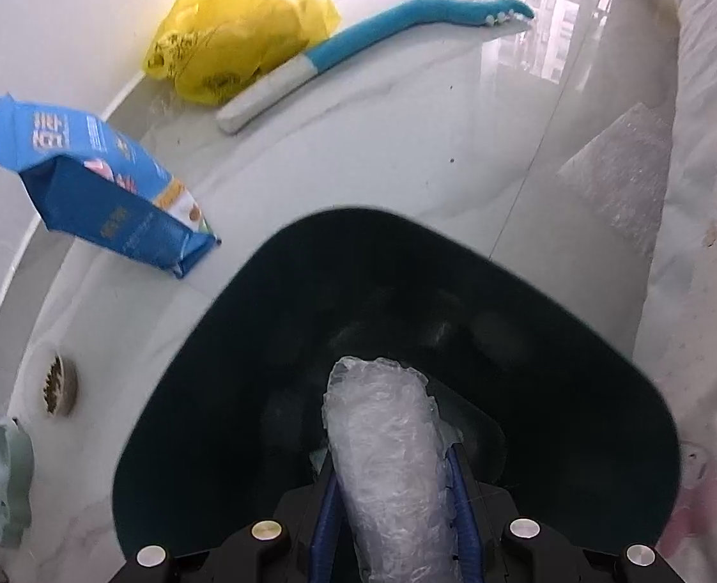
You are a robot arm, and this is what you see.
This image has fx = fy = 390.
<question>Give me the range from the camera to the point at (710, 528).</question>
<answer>7 cm.</answer>
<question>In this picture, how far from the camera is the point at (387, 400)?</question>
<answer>Close to 11 cm.</answer>
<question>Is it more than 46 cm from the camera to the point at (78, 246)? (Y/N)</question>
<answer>Y</answer>
